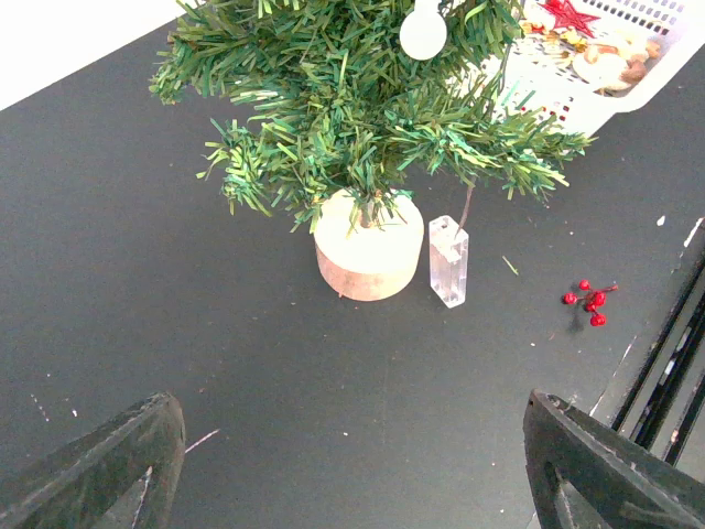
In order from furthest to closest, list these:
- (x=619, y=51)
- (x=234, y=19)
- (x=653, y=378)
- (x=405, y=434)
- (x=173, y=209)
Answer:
1. (x=619, y=51)
2. (x=173, y=209)
3. (x=653, y=378)
4. (x=405, y=434)
5. (x=234, y=19)

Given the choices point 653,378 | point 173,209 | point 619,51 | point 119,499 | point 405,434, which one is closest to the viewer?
point 119,499

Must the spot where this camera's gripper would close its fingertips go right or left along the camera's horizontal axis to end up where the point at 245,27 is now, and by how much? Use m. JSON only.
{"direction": "left", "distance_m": 0.050}

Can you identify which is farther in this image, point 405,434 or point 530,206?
point 530,206

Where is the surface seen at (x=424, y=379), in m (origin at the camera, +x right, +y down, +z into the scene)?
(0.057, 0.091, 0.352)

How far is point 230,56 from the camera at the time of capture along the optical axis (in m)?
0.207

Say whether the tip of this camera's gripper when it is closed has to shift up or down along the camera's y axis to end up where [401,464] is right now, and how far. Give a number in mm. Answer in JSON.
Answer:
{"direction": "down", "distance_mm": 113}

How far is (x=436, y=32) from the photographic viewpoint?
14.0 cm

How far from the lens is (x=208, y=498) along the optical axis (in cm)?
30.9

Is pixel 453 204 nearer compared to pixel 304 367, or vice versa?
pixel 304 367

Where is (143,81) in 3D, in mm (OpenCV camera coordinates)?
(-268, -238, 546)

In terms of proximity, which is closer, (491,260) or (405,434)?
(405,434)

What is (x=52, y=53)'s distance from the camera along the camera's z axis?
1.751 feet

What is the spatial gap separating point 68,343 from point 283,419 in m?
0.201

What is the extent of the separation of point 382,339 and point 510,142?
8.62 inches

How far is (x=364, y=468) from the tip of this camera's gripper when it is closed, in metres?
0.251

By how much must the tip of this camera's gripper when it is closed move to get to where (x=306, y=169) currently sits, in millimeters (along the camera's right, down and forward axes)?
(-19, -71, 73)

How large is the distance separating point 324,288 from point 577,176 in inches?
11.76

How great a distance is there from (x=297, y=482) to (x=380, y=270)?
0.556ft

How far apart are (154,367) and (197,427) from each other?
6.5 cm

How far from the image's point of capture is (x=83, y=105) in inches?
20.65

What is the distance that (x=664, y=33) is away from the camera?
0.567m

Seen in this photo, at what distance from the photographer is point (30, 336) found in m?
0.372

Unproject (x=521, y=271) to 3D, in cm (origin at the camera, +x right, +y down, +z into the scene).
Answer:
(15.6, 0.3, 40.3)

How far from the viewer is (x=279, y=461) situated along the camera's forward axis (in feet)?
1.055

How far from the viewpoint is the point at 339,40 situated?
0.650 ft

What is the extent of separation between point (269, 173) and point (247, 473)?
0.771 ft
